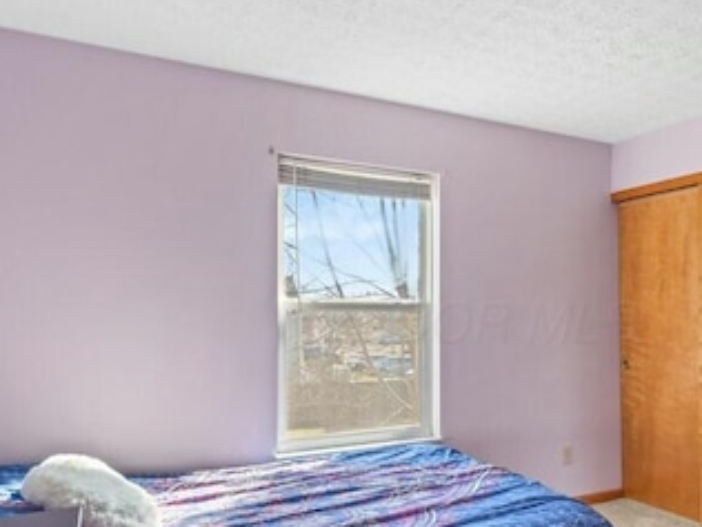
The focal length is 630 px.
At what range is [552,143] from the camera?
3864 mm

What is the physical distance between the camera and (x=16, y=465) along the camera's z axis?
2.77 m

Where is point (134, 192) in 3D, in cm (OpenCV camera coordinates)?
(-89, -29, 306)

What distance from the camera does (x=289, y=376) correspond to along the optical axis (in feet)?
10.7

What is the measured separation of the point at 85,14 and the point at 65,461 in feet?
5.40

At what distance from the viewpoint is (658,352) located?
3567mm

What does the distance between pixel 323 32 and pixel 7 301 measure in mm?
1653

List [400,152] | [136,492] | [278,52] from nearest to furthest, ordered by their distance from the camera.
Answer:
[136,492], [278,52], [400,152]

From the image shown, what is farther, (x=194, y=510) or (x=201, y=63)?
(x=201, y=63)

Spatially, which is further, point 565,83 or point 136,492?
point 565,83

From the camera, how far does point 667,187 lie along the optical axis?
11.6ft

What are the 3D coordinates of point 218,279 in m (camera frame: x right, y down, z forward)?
(-0.57, 0.09, 3.15)

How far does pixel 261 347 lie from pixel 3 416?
39.8 inches

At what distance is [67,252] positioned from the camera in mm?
2972

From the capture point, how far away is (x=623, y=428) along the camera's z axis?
3830mm

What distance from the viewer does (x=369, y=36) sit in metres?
2.70

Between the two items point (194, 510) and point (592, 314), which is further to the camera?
point (592, 314)

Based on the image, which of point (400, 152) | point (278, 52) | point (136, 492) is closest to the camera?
point (136, 492)

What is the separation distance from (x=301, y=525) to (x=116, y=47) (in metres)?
2.15

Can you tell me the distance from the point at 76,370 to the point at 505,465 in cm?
224

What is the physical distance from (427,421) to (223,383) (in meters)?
1.12

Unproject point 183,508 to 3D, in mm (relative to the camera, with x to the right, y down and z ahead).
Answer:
(-589, 904, 2441)

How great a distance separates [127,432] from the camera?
2.95m
